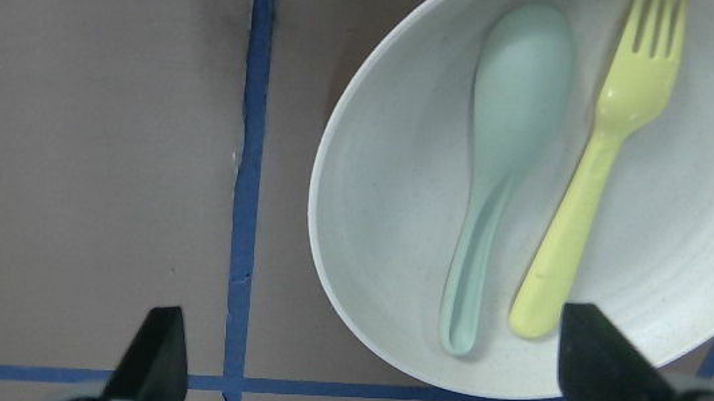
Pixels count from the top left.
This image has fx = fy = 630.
Query: If something struck the plate near (661, 268) on its right as seen in the photo, would the plate near (661, 268) move toward the middle or the edge of the frame?
Result: The middle.
Query: Suppose the picture is shown in a mirror. Does the fork near (643, 70) then appear on the right?
Result: No.
